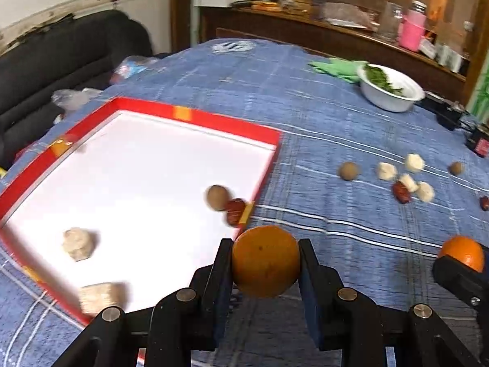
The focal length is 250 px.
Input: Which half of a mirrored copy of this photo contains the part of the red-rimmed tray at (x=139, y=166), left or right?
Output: right
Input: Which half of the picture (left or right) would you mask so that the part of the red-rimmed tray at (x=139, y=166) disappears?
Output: left
